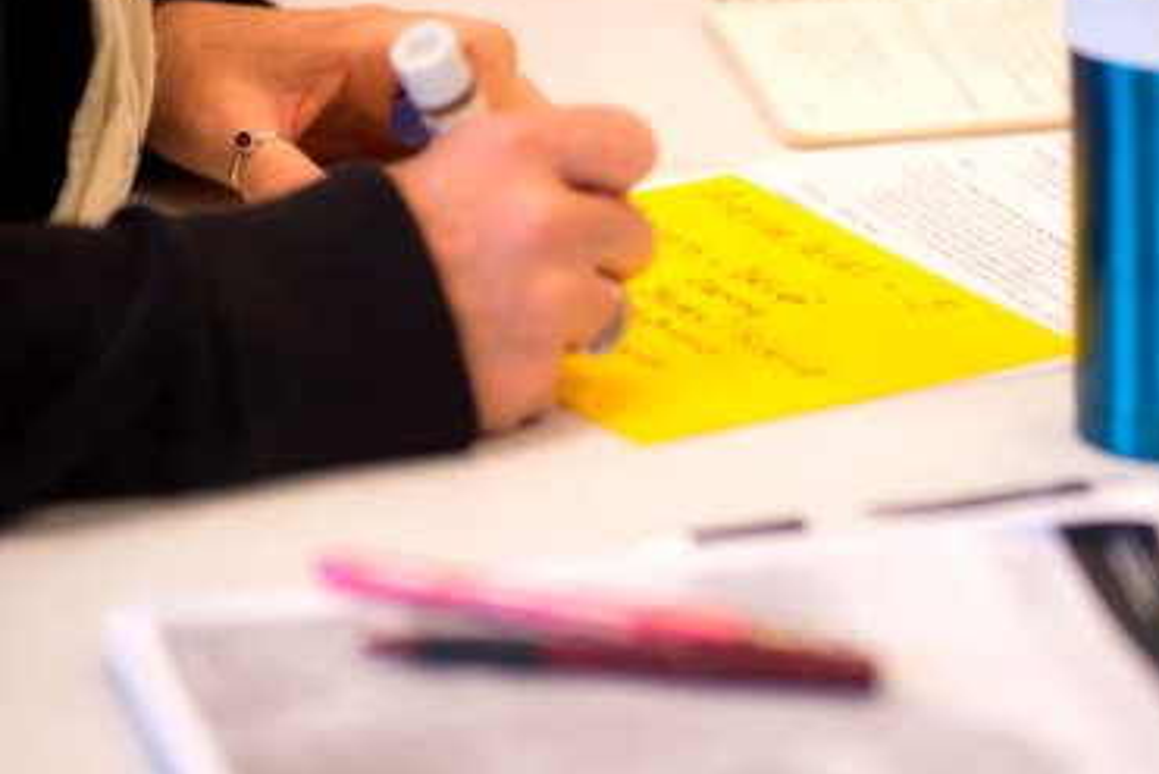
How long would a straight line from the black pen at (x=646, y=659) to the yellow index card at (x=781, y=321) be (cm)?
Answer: They're about 32.8 centimetres apart.
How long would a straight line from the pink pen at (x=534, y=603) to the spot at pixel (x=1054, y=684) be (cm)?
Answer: They're about 13.8 centimetres apart.
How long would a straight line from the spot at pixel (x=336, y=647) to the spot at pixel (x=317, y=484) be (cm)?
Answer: They're about 18.5 centimetres apart.
